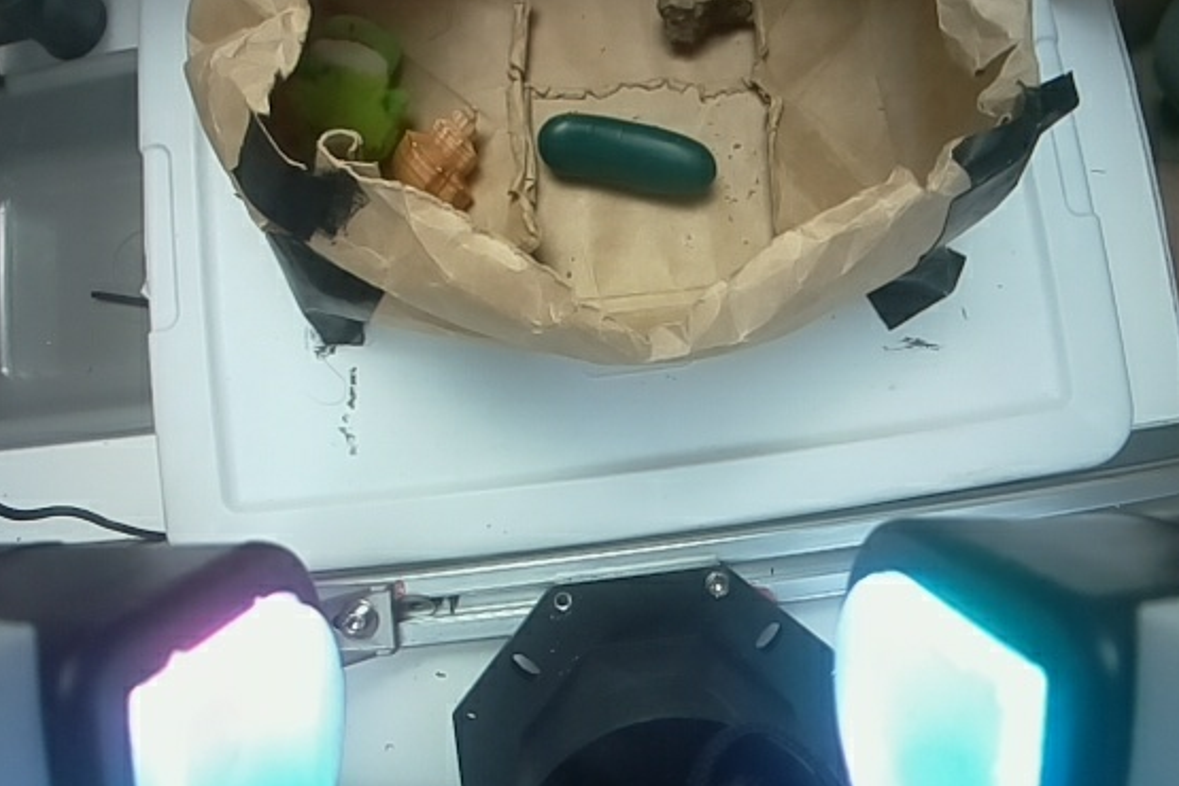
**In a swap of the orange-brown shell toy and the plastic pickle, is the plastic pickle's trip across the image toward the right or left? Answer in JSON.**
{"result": "left"}

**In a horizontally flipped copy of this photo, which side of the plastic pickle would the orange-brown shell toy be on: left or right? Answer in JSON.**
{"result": "right"}

